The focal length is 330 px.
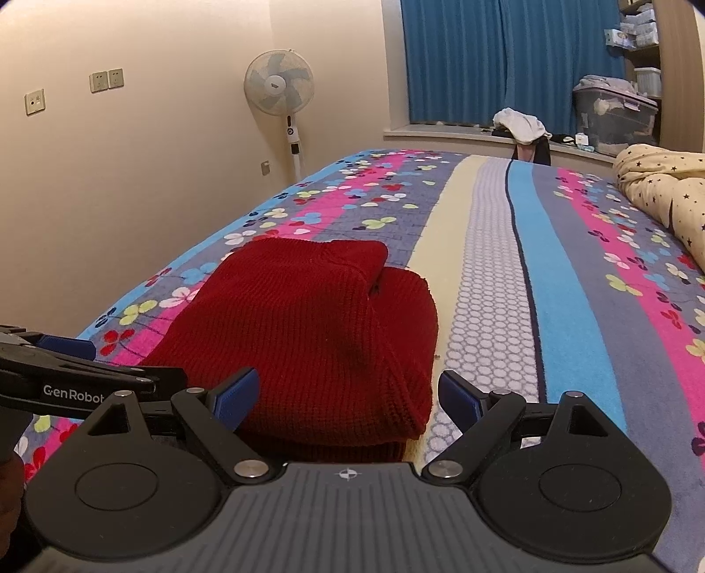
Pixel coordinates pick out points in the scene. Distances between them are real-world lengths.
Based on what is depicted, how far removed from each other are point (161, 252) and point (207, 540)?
164.8cm

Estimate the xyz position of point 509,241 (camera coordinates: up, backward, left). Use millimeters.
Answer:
(106, -588, -314)

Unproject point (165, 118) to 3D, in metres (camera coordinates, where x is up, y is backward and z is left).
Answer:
(0.849, -1.239, 0.878)

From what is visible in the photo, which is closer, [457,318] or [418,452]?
[418,452]

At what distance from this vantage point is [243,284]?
0.303 meters

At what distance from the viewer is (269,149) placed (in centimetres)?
205.5

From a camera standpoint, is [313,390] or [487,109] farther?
[487,109]

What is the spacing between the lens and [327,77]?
6.015ft

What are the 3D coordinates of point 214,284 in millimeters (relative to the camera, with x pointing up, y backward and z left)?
(12, -327, 141)

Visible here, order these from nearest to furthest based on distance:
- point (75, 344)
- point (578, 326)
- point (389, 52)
point (75, 344), point (578, 326), point (389, 52)

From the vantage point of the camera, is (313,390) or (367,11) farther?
(367,11)

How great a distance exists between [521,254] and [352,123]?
1.796 metres

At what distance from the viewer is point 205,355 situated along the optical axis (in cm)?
25.3

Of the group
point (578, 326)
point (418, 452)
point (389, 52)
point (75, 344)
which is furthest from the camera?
point (389, 52)

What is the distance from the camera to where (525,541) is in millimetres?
35

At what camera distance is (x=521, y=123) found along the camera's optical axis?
5.300 ft

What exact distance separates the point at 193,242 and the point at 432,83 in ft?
6.875

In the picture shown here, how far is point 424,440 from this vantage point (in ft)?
0.839

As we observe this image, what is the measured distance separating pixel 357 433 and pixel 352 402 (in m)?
0.021

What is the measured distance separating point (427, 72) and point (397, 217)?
2176 millimetres

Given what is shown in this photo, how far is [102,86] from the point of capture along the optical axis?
86.2 centimetres

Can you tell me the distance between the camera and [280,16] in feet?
5.454

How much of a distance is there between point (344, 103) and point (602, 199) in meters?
1.648
